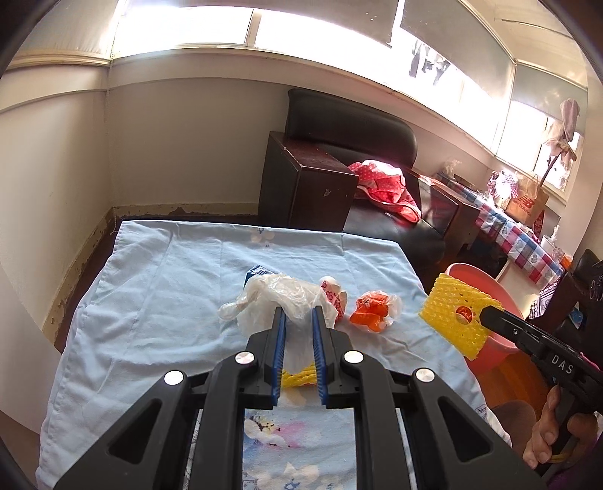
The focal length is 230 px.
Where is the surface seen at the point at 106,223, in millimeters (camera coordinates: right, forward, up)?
(-1118, 998, 190)

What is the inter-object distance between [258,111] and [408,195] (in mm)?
899

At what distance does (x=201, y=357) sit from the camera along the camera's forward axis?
206 millimetres

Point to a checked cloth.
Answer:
[519, 241]

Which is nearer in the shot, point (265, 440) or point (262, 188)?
point (265, 440)

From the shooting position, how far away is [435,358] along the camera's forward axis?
250mm

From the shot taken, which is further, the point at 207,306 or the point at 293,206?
the point at 293,206

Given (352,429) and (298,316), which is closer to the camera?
(298,316)

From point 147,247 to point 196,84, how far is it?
1.008 m

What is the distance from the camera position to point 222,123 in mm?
1004

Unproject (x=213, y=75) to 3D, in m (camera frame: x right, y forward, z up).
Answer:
(-0.413, 0.810, 0.872)

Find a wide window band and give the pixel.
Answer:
[263, 26]

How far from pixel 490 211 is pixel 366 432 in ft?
5.808

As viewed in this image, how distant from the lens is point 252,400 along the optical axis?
0.064 meters

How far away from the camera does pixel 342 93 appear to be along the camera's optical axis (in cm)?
102.6

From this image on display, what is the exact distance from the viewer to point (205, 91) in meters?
0.860

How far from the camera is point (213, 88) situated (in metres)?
0.861

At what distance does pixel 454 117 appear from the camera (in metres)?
1.310

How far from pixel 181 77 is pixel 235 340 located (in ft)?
3.932
